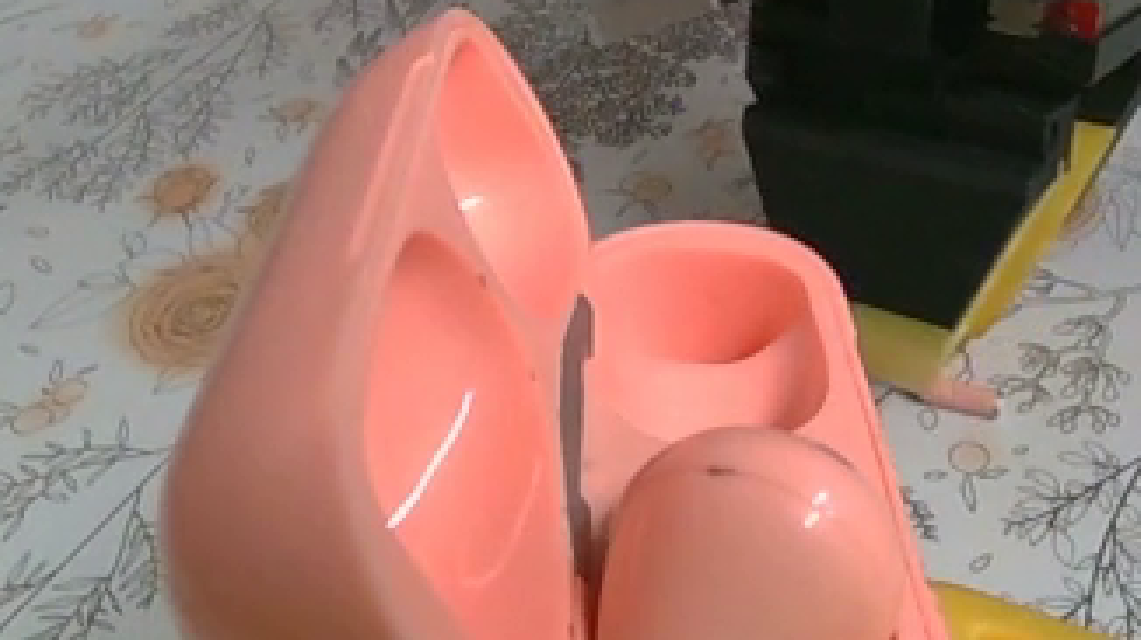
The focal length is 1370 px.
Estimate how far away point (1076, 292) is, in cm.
34.4
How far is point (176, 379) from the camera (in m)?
0.331
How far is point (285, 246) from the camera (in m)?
0.066
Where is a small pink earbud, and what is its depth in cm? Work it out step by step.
Pixel: (750, 578)
Opposite edges: (596, 626), (894, 626)
Span in pixels = 894 - 596 = 298 px
True span ≈ 1.4 cm
Depth = focal length × true span / span in pixels = 1370 × 1.4 / 298 = 6.4 cm
